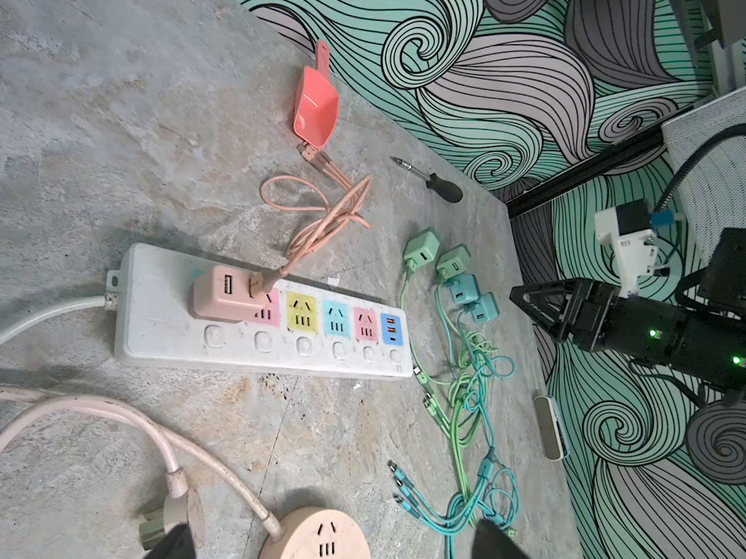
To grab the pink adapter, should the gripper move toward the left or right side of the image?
left

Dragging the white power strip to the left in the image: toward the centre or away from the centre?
away from the centre

